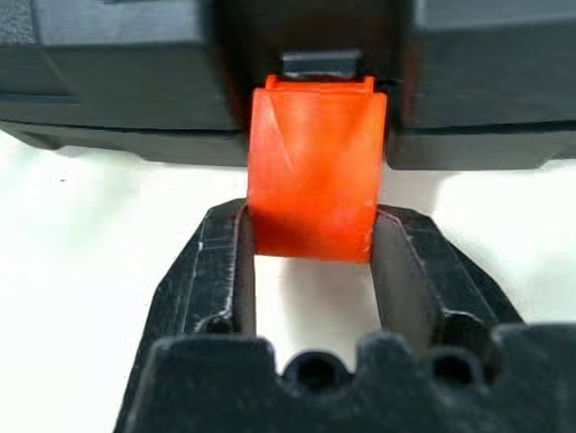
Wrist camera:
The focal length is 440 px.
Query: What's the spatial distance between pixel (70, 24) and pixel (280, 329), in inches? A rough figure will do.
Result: around 3 in
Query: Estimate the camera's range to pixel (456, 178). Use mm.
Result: around 121 mm
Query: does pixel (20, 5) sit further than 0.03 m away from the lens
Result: yes
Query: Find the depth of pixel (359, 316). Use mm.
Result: around 114 mm
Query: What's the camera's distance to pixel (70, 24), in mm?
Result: around 78 mm
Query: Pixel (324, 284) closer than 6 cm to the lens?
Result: no
